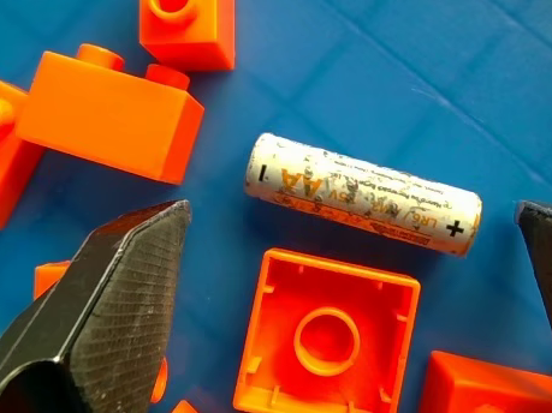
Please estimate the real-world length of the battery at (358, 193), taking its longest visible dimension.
~4.7 cm
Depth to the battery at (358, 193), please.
~9.3 cm
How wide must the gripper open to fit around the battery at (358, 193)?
~1.3 cm
